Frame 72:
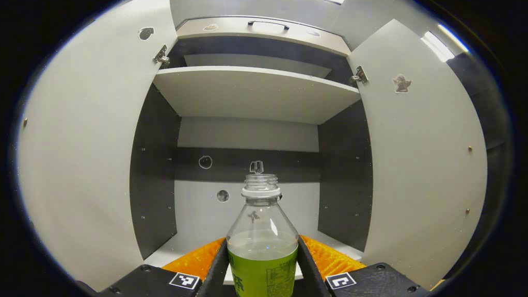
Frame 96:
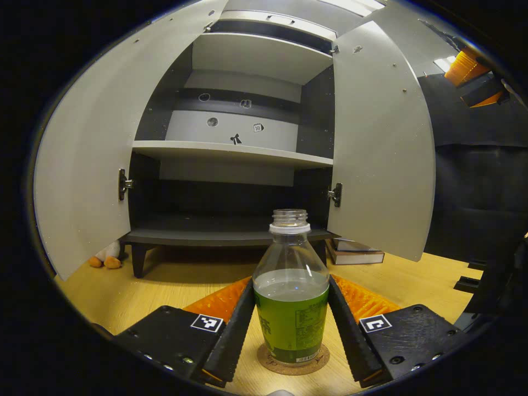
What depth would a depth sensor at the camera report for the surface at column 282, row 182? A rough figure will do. Around 637 mm.
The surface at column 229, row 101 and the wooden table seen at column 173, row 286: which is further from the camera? The surface at column 229, row 101.
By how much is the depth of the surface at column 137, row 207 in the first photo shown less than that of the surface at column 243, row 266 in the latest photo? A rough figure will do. 234 mm.
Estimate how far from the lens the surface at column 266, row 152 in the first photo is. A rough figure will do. Around 516 mm.
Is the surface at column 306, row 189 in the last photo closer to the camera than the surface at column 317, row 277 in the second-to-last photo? Nope.
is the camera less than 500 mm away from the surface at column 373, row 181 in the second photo Yep.
